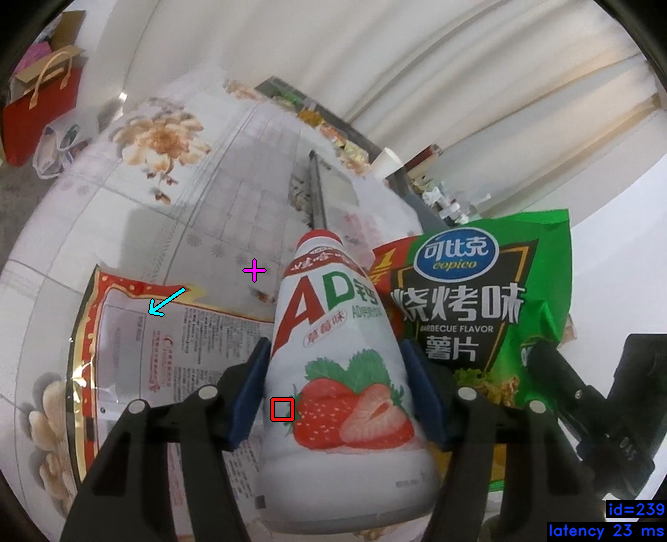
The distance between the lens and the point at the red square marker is 8 cm.
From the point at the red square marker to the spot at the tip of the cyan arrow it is 13 cm.
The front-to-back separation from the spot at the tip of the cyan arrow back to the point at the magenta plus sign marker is 9 cm.
